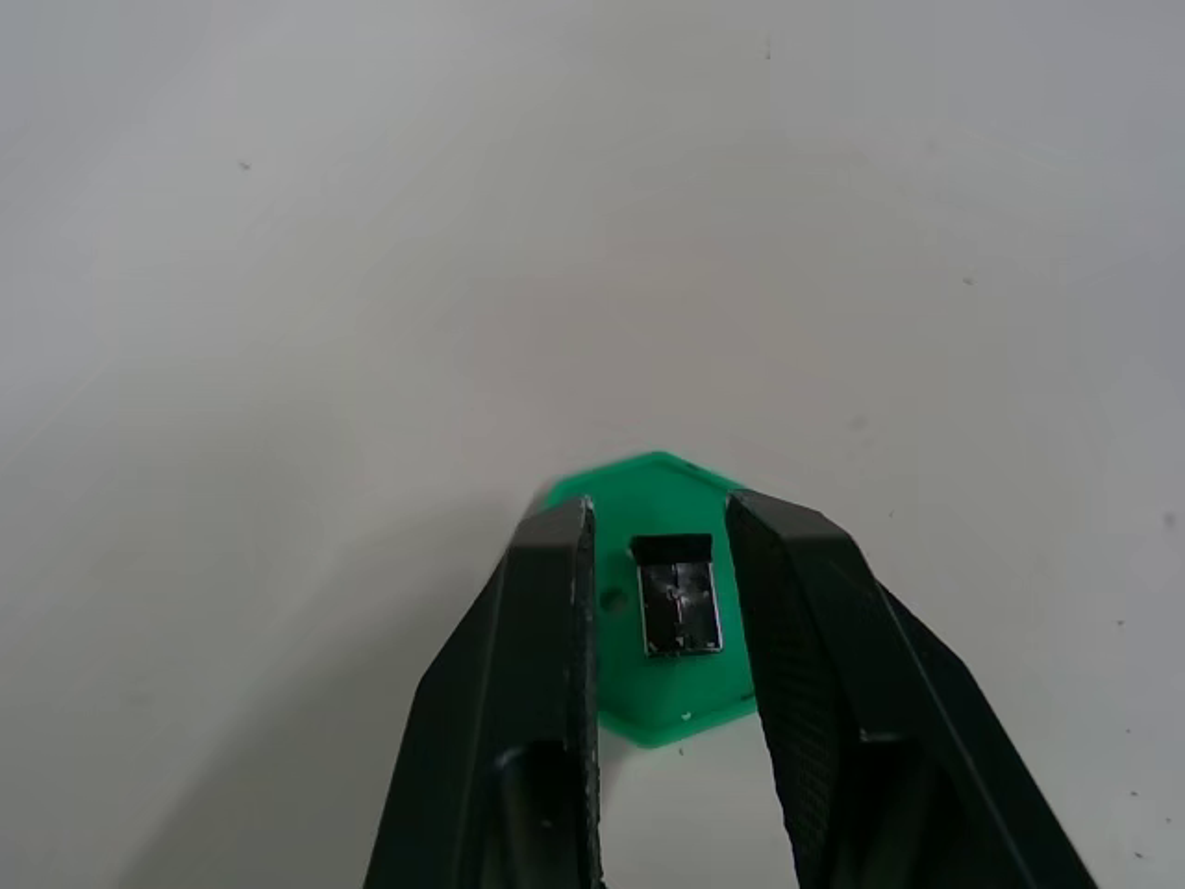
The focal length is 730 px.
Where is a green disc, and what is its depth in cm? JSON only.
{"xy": [652, 697], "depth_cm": 10.8}
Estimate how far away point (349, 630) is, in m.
0.121
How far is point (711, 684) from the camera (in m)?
0.108
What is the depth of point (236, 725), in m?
0.115
